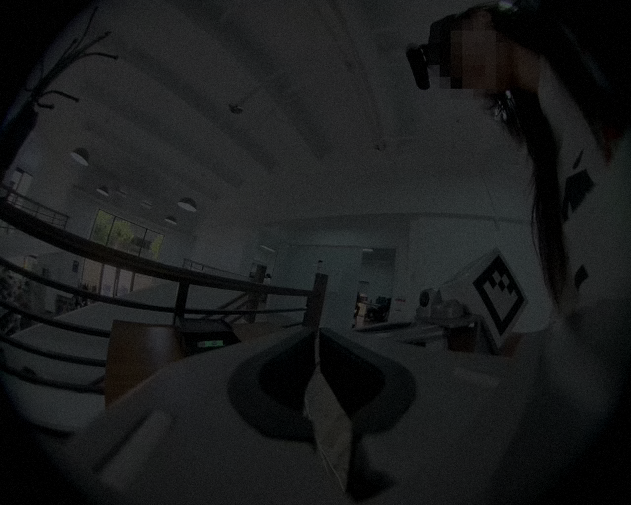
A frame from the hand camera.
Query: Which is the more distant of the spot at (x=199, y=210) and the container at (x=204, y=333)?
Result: The spot at (x=199, y=210) is further.
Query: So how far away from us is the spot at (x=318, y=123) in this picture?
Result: I'd say 2.03 m.
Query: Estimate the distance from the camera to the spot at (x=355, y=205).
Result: 2.06 m.
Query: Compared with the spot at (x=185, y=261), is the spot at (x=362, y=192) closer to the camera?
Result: yes
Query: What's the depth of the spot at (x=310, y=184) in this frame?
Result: The spot at (x=310, y=184) sits about 2.63 m away.
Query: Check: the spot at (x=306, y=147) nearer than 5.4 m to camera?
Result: yes
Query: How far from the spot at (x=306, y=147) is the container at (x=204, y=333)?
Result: Approximately 3.22 m.
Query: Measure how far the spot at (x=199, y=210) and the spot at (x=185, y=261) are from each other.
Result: That's roughly 2.13 m.
